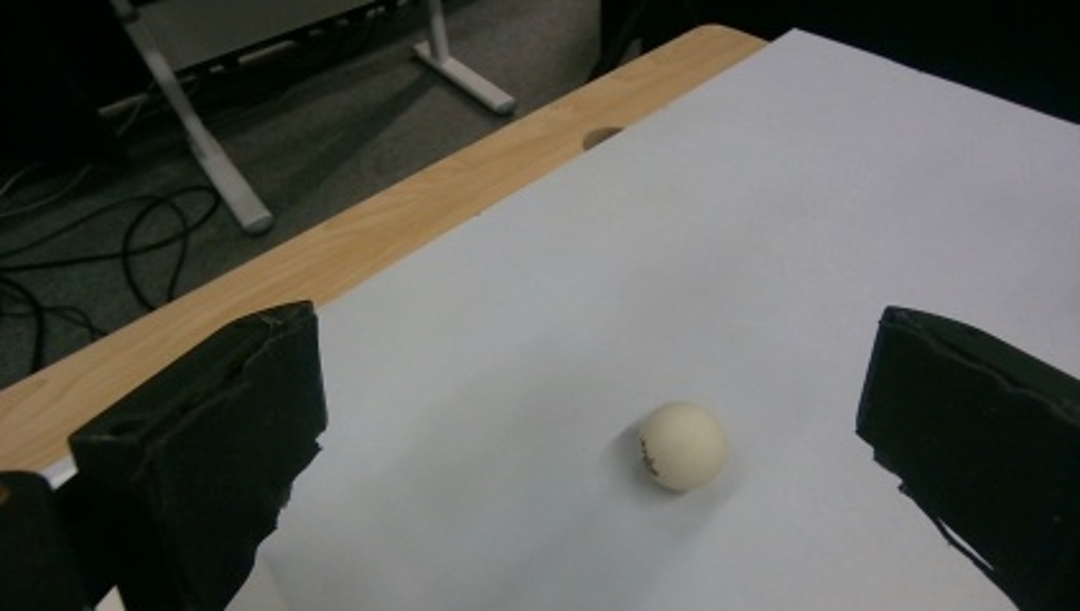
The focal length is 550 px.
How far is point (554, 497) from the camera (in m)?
0.260
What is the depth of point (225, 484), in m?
0.065
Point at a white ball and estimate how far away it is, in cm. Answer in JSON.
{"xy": [683, 439], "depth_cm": 23.9}
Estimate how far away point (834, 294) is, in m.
0.332
